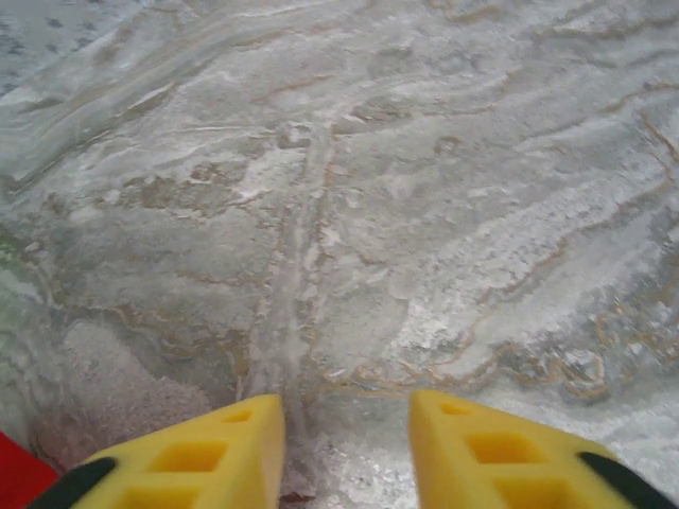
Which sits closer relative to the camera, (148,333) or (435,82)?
(435,82)

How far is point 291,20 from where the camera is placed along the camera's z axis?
318 millimetres

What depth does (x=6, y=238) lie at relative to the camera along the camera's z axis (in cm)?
37.4

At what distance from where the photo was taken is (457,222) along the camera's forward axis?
0.227 meters

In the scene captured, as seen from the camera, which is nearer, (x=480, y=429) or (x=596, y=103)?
(x=480, y=429)

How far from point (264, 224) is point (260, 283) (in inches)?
1.57

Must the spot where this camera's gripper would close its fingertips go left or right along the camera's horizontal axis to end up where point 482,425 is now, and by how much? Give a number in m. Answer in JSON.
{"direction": "right", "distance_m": 0.024}

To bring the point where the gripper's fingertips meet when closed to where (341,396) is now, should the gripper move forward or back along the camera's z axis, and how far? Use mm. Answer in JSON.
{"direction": "forward", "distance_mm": 131}

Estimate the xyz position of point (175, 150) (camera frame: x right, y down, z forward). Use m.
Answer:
(-0.130, -0.083, 0.325)

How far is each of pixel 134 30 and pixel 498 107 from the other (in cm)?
35.2

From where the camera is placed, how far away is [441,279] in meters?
0.222

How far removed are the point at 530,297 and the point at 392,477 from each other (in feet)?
0.370

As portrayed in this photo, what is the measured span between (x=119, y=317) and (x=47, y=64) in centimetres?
31.9

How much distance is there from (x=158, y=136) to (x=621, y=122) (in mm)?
321

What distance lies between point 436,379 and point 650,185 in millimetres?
140

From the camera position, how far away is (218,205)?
0.293 metres

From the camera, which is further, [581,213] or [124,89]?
[124,89]

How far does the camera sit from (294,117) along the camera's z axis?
29.0 cm

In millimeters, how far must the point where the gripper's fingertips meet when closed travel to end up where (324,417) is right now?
142

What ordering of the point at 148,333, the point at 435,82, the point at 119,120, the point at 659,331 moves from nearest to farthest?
the point at 659,331 < the point at 435,82 < the point at 148,333 < the point at 119,120

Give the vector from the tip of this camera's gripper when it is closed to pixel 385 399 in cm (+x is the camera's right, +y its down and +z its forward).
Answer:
(2.2, 4.0, 12.2)

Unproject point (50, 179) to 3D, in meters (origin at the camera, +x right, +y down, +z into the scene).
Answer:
(-0.265, -0.069, 0.375)

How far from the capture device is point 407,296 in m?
0.226

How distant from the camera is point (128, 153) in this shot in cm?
34.5

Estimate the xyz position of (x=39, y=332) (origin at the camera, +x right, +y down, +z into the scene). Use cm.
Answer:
(-23.8, 6.1, 32.5)

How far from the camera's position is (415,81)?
0.262 metres

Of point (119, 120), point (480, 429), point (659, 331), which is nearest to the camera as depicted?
point (480, 429)
